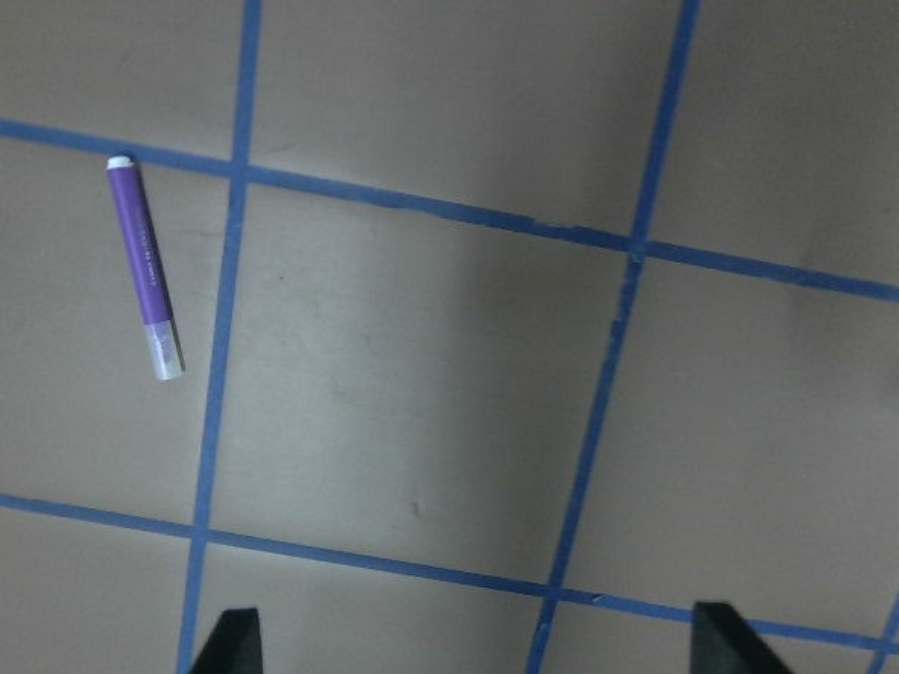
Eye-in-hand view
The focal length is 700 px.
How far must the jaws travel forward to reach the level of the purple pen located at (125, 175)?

268 millimeters.

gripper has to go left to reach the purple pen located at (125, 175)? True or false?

True.

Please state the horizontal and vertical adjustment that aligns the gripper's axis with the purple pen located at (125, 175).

Left: 185 millimeters; up: 140 millimeters.

